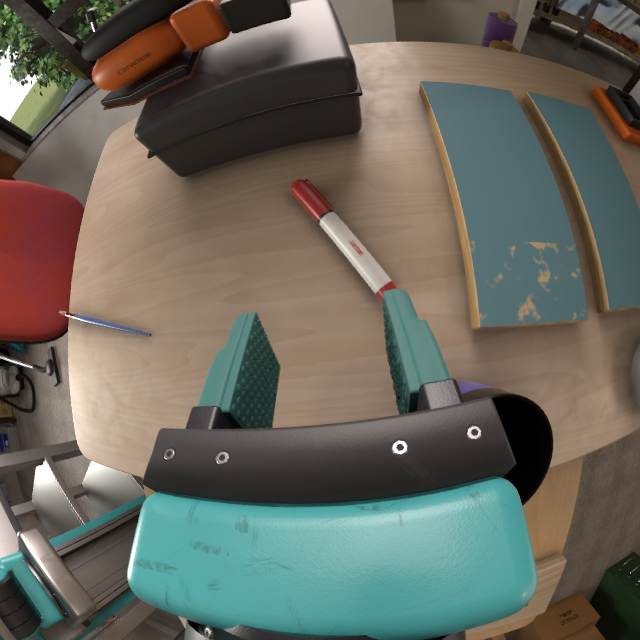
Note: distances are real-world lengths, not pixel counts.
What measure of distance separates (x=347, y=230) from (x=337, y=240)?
0.012 meters

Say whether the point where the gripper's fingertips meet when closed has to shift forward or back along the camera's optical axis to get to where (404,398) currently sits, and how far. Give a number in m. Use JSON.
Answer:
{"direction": "back", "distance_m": 0.044}

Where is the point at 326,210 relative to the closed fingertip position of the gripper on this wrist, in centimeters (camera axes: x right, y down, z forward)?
(0.3, -9.9, 9.6)

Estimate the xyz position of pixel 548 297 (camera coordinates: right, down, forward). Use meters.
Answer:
(0.190, -0.019, 0.182)

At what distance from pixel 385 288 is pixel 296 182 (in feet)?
0.413

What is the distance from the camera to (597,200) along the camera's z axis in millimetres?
175

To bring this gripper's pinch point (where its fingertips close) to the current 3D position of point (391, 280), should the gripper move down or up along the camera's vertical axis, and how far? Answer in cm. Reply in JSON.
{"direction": "up", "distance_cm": 3.7}

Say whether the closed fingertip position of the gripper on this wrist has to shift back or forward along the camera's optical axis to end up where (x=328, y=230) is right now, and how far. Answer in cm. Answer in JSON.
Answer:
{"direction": "forward", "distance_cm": 9.7}

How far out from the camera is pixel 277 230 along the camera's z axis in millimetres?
253

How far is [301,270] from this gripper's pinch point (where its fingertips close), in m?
0.124

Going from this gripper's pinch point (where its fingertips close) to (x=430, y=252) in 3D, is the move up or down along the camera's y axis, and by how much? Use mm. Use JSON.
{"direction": "up", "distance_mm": 64}

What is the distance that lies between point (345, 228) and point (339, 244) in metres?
0.015

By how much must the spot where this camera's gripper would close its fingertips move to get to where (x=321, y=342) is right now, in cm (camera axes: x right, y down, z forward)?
(-0.1, 1.2, 10.2)

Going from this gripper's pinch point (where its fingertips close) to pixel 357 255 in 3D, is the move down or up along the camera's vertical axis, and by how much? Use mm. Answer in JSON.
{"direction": "up", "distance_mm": 57}

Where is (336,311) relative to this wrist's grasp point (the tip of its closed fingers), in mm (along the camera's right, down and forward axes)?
(11, -13, 103)

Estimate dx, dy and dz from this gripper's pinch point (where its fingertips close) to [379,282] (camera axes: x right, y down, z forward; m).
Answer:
(0.043, -0.035, 0.082)

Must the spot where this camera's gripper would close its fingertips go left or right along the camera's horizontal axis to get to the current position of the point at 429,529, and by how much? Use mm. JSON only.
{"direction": "right", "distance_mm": 18}

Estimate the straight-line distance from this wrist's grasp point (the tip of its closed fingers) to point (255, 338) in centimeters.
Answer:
3.3

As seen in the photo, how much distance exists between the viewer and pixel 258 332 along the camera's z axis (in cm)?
12.1

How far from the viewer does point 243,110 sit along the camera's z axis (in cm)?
19.7
